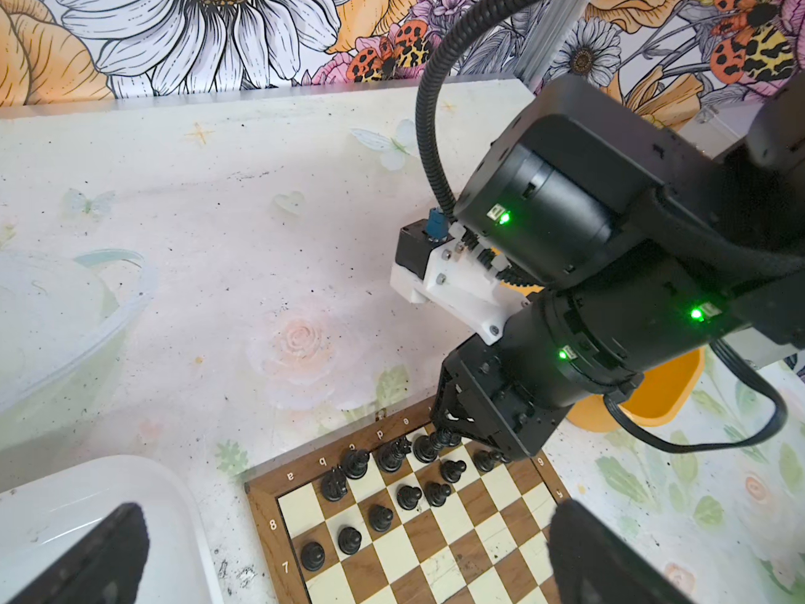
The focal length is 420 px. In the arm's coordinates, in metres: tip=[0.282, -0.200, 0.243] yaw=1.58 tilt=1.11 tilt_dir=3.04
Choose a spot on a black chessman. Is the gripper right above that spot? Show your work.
Black chessman: pixel (437, 491)
Going straight down, the gripper lands at: (268, 588)
Gap right in the picture ≈ 0.118 m
Gap up in the picture ≈ 0.056 m
Picture right, in the arm's axes = (cos(yaw), sin(yaw)) = (cos(1.58), sin(1.58)) = (-0.009, 1.000)
Picture up, in the arm's axes = (-sin(yaw), cos(yaw)) = (-1.000, -0.009)
Move = gap right × picture right + gap up × picture up = 0.118 × (-0.009, 1.000) + 0.056 × (-1.000, -0.009) = (-0.057, 0.117) m
New position = tip + move = (0.282, -0.200) + (-0.057, 0.117) = (0.225, -0.083) m
Distance to move = √((-0.057)² + 0.117²) = 0.130 m
Lined up (within 0.02 m)? 0.130 ≥ 0.02, so no
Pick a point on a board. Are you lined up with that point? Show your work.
Board: pixel (441, 601)
Going straight down, the gripper lands at: (268, 588)
Gap right in the picture ≈ 0.117 m
Gap up in the picture ≈ -0.007 m
Picture right, in the arm's axes = (cos(yaw), sin(yaw)) = (cos(1.58), sin(1.58)) = (-0.009, 1.000)
Picture up, in the arm's axes = (-sin(yaw), cos(yaw)) = (-1.000, -0.009)
Move = gap right × picture right + gap up × picture up = 0.117 × (-0.009, 1.000) + (-0.007) × (-1.000, -0.009) = (0.006, 0.117) m
New position = tip + move = (0.282, -0.200) + (0.006, 0.117) = (0.288, -0.083) m
Distance to move = √(0.006² + 0.117²) = 0.117 m
Lined up (within 0.02 m)? 0.117 ≥ 0.02, so no
